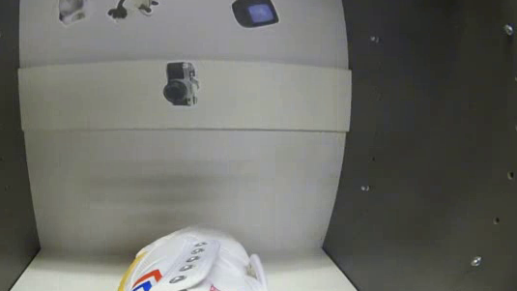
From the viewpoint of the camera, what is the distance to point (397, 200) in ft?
0.857

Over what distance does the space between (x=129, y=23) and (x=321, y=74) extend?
20.3 cm

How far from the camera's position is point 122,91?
27.5cm

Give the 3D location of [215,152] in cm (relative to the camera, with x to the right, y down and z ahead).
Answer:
(-4.3, 0.8, 31.2)

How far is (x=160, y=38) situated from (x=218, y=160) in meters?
0.149

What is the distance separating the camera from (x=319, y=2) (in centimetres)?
32.3

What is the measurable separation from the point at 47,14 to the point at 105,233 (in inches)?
10.82

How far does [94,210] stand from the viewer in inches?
11.26

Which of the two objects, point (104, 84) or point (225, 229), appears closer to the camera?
point (104, 84)

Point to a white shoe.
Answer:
(212,276)

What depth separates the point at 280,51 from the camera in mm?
317

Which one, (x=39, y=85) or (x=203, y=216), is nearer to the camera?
(x=39, y=85)

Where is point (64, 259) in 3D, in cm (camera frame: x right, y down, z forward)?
(-20.2, 14.6, 27.7)

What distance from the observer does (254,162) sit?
32.6 cm

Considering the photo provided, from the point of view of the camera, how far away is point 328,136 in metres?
0.345

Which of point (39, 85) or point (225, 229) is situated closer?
point (39, 85)

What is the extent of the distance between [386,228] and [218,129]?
0.196m

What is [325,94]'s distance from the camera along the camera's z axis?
33.4 cm
